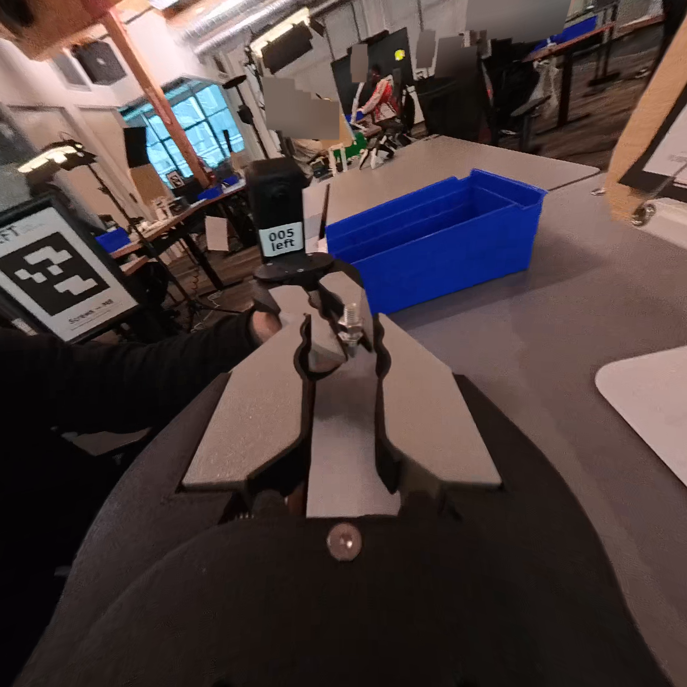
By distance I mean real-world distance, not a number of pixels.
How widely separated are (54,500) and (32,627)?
118 mm

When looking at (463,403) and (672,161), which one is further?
(672,161)

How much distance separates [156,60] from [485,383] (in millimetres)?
6537

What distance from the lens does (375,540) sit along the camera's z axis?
0.050m

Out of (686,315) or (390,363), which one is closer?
(390,363)

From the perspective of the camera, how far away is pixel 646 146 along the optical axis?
18.2 centimetres

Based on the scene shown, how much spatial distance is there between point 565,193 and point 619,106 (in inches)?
173.25

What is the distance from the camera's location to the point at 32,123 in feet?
11.400

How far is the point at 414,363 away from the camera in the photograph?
0.098m

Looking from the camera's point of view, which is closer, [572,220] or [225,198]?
[572,220]

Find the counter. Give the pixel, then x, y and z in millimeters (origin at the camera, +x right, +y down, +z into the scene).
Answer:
(557, 334), at (228, -9, 308)

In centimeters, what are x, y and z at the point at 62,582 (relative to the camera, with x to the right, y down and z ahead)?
(-31.6, 26.9, 32.4)

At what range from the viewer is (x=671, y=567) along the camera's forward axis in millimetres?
163

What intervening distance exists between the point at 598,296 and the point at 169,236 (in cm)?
264.6

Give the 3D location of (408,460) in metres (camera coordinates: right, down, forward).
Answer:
(0.015, 0.027, 0.067)

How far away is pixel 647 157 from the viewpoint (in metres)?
0.178

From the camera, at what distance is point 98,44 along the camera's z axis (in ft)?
13.274

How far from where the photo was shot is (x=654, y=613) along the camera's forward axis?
153 millimetres
